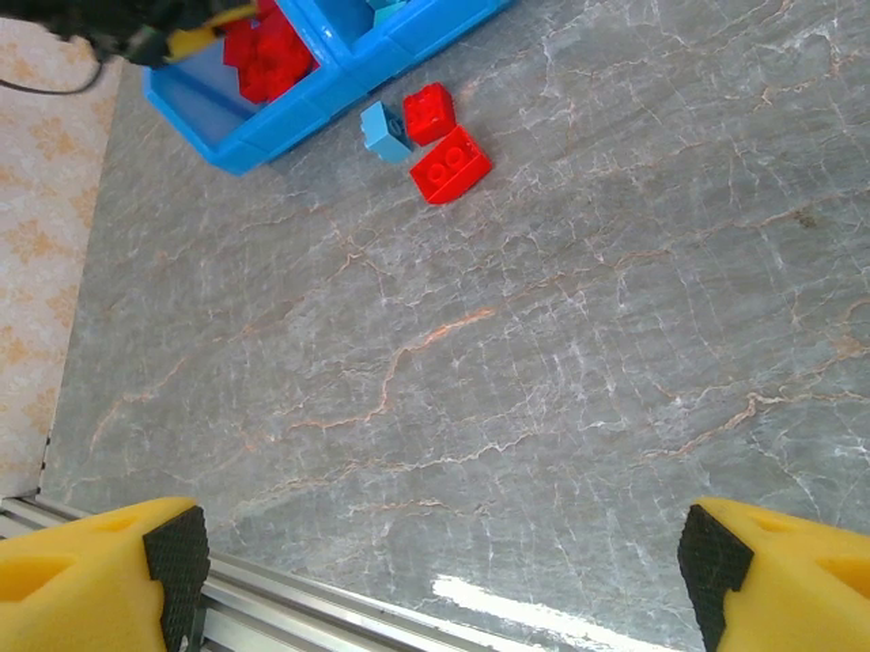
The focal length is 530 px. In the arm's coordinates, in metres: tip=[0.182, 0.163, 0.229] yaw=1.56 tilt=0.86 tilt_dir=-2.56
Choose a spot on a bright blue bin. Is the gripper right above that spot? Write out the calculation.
Bright blue bin: pixel (237, 135)
Where the gripper would land: (673, 471)
Error right in the picture ≈ -0.297 m
Error up in the picture ≈ 0.262 m
Picture right, in the arm's axes = (cos(yaw), sin(yaw)) = (cos(1.56), sin(1.56)) = (0.011, 1.000)
Picture up, in the arm's axes = (-sin(yaw), cos(yaw)) = (-1.000, 0.011)
Move = error right * picture right + error up * picture up = -0.297 * (0.011, 1.000) + 0.262 * (-1.000, 0.011) = (-0.265, -0.294) m
Target = tip + move = (0.182, 0.163) + (-0.265, -0.294) = (-0.083, -0.131) m
Length of the move = sqrt((-0.265)^2 + (-0.294)^2) = 0.396 m
Lined up (within 0.02 m)? 0.396 >= 0.02, so no
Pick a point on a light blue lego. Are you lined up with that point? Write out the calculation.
Light blue lego: pixel (388, 139)
Where the gripper would land: (673, 471)
Error right in the picture ≈ -0.164 m
Error up in the picture ≈ 0.229 m
Picture right, in the arm's axes = (cos(yaw), sin(yaw)) = (cos(1.56), sin(1.56)) = (0.011, 1.000)
Picture up, in the arm's axes = (-sin(yaw), cos(yaw)) = (-1.000, 0.011)
Move = error right * picture right + error up * picture up = -0.164 * (0.011, 1.000) + 0.229 * (-1.000, 0.011) = (-0.231, -0.161) m
Target = tip + move = (0.182, 0.163) + (-0.231, -0.161) = (-0.049, 0.002) m
Length of the move = sqrt((-0.231)^2 + (-0.161)^2) = 0.282 m
Lined up (within 0.02 m)? 0.282 >= 0.02, so no
